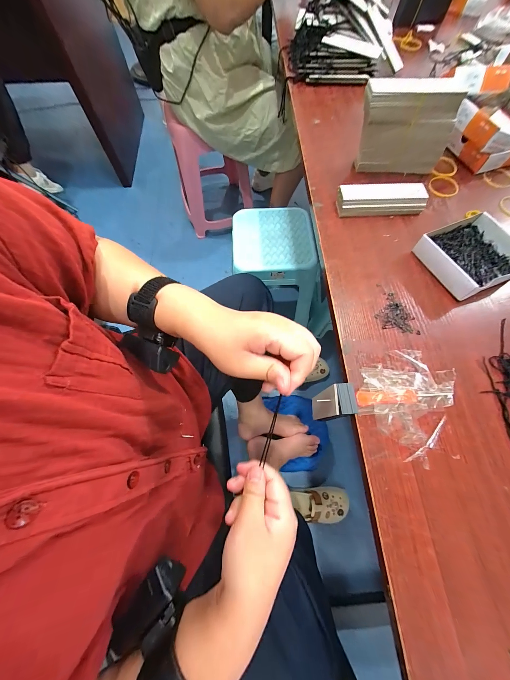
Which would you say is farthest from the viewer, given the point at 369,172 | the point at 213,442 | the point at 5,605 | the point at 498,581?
the point at 213,442

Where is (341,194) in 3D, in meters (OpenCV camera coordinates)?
(0.131, -0.221, 0.364)

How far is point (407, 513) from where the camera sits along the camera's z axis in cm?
22.0

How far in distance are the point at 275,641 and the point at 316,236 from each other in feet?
1.80

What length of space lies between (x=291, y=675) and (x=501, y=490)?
1.068 feet

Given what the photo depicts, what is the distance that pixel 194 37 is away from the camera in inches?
26.27

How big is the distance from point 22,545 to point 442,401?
0.35 meters

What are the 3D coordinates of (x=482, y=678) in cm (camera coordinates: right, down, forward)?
(17.1, 25.5, 18.0)

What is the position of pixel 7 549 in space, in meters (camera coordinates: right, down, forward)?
(-0.125, 0.106, 0.121)

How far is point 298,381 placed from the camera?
20.0cm

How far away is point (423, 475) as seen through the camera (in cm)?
23.3

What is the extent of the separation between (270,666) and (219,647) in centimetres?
20.3

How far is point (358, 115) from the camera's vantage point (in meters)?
0.48

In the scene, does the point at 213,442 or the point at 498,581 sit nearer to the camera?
the point at 498,581

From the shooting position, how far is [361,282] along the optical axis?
32.1 centimetres

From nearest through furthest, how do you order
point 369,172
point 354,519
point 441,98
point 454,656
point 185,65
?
point 454,656
point 441,98
point 369,172
point 185,65
point 354,519

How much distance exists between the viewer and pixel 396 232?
1.183ft

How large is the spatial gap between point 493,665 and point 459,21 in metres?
1.29

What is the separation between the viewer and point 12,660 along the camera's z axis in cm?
11.7

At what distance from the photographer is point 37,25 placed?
41.95 inches

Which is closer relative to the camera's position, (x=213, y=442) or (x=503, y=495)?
(x=503, y=495)

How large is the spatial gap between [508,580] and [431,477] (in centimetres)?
8.9
